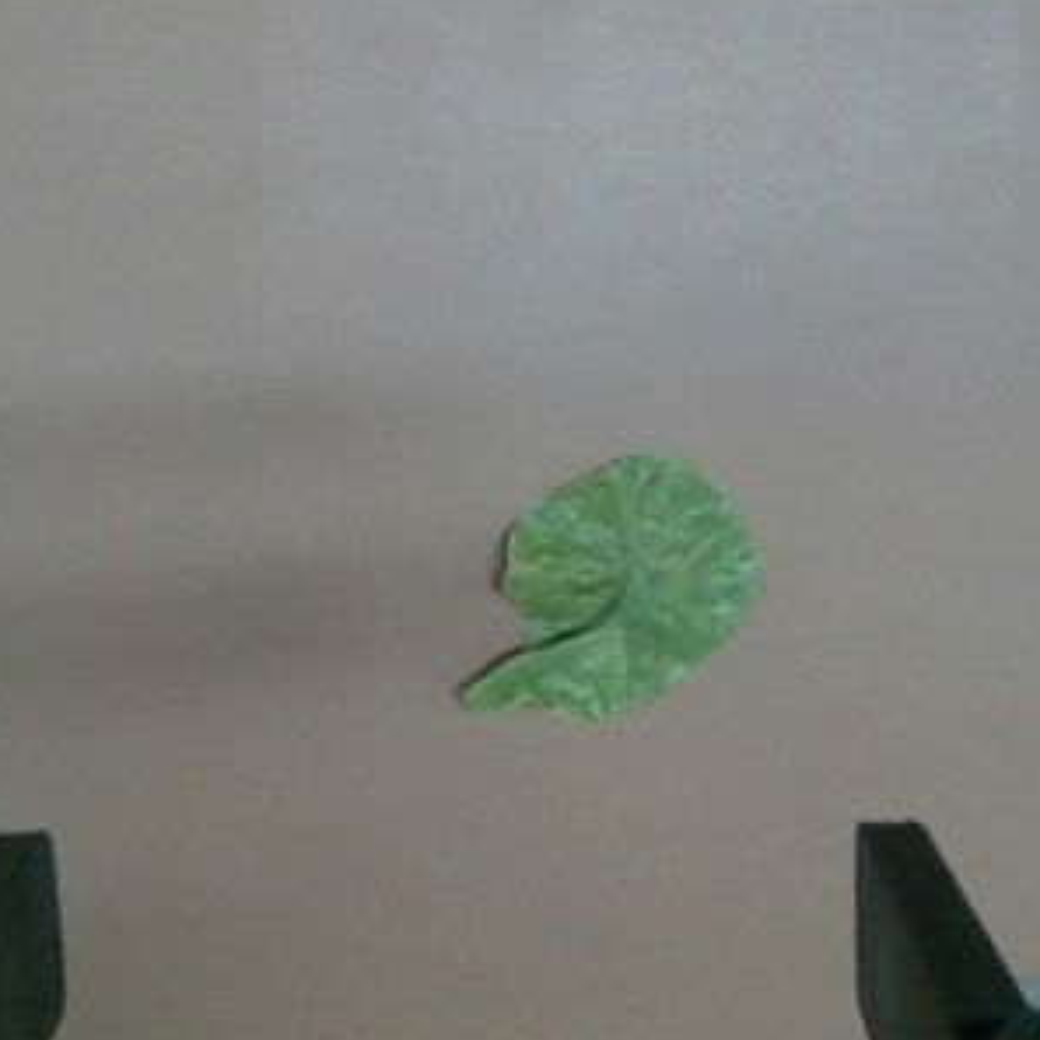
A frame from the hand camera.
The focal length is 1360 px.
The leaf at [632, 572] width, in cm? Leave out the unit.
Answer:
10.2
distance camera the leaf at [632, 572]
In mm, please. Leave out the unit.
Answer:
612
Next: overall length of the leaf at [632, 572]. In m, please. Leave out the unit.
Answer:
0.148
